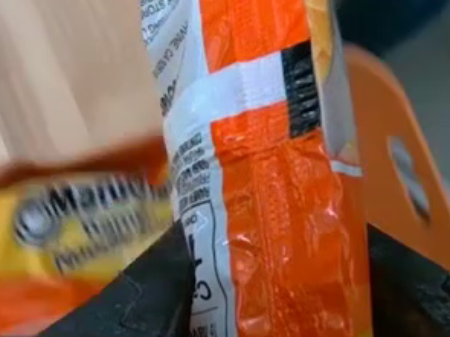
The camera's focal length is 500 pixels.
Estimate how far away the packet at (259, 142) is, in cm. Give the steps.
Actual size ≈ 3.1 cm
Opposite edges: (170, 156), (354, 129)
Apparent size = √((354 - 170)² + (156 - 129)²) = 186 px
Distance from the camera = focal length · actual size / apparent size = 500 · 3.1 / 186 = 8.3 cm
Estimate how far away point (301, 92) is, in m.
0.072
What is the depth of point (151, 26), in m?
0.094
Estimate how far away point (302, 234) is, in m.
0.069
